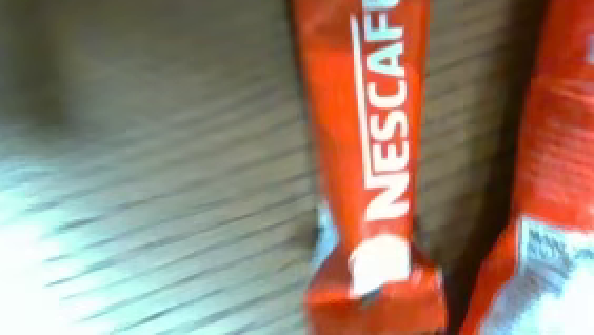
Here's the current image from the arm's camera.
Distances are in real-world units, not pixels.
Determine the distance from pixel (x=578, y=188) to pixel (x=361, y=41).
Somewhere around 5.5 centimeters.
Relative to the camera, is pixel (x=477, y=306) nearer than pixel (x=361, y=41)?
nope
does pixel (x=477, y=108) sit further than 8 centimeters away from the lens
yep
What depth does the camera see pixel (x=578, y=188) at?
14.5 centimeters, roughly.
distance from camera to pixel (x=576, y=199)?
14.5 centimeters.
